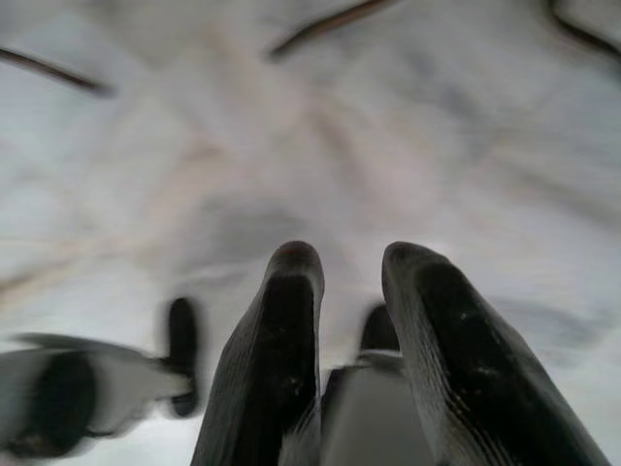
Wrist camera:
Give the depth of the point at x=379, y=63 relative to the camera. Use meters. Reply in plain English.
I'd estimate 0.719 m.
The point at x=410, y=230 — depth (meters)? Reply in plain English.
Roughly 0.635 m from the viewpoint.
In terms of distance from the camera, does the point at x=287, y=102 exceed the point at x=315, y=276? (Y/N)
Y
